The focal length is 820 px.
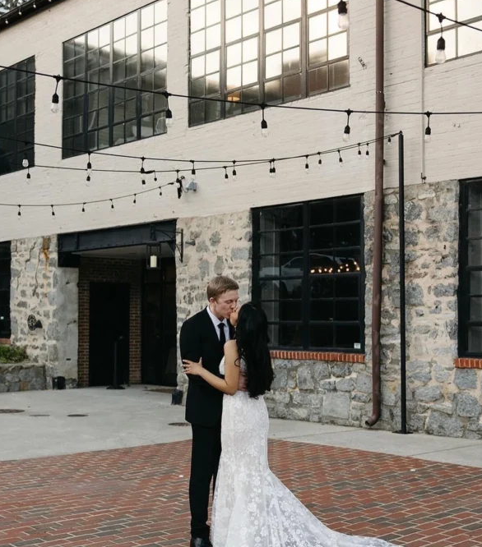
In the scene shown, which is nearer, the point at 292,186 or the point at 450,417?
the point at 450,417

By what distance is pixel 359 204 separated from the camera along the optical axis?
11.4 metres

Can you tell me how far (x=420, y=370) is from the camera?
10571 mm

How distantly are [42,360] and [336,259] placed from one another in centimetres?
805

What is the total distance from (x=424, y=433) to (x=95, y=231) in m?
8.16

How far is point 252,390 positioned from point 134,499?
7.49 feet

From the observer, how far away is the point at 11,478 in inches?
306

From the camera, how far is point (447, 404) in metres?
10.3

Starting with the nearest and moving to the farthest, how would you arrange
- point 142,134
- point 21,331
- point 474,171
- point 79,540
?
point 79,540 < point 474,171 < point 142,134 < point 21,331

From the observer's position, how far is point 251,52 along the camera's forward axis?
13214 mm

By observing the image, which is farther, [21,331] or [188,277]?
[21,331]

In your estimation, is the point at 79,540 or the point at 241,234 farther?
the point at 241,234

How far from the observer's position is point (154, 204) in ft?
48.3

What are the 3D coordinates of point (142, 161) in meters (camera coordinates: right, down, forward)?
(-1.76, -2.01, 14.76)

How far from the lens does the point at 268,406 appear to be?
12.5 metres

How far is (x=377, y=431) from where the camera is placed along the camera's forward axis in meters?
10.8

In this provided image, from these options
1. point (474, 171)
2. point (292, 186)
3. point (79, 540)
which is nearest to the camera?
point (79, 540)

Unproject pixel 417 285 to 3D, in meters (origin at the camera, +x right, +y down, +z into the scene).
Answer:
(2.27, 0.15, 10.63)

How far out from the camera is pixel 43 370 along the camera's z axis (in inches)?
673

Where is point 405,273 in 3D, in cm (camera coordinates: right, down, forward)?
(215, 1, 1077)

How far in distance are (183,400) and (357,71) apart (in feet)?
20.2

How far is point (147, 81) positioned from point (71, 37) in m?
2.89

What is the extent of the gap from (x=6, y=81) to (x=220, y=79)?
7529 millimetres
